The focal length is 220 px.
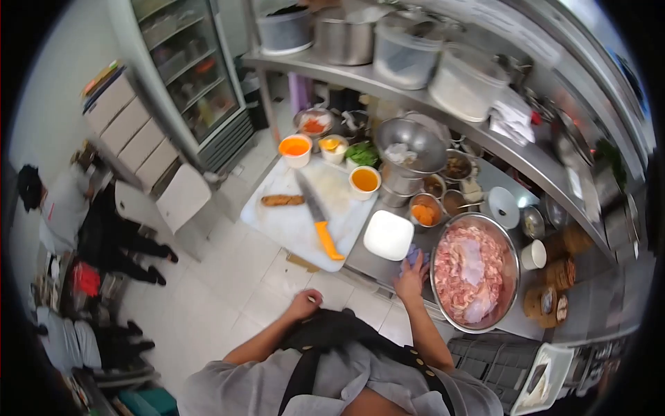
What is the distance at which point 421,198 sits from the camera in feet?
2.299

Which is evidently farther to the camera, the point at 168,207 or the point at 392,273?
the point at 168,207

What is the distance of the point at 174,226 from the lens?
3.647 feet

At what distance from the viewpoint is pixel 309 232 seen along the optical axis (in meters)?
0.657

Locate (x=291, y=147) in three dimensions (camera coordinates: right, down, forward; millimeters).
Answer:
(-152, -197, 739)

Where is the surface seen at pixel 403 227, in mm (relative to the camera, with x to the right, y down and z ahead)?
(224, 80, 667)

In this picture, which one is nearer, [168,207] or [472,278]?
[472,278]

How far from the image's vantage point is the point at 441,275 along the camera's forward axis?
22.06 inches

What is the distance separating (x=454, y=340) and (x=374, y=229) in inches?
53.06

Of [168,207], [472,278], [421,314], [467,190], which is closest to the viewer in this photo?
[421,314]

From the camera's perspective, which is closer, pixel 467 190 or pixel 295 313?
pixel 295 313

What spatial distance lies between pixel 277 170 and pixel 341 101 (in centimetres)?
39.5

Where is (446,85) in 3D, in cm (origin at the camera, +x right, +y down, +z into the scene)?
(20.0, -20.8, 30.2)

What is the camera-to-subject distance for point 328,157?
77.0 centimetres

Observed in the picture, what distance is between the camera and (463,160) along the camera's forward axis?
706mm

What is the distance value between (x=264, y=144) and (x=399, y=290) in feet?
5.999

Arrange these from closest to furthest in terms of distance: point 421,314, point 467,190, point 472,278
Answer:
point 421,314, point 472,278, point 467,190

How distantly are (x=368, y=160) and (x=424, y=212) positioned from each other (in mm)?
279

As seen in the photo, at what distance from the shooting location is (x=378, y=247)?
63.4 centimetres

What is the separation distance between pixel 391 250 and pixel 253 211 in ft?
1.540

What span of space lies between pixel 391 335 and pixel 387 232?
102.0 cm

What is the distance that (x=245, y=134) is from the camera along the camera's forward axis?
1611 mm

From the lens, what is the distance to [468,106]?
0.296 metres
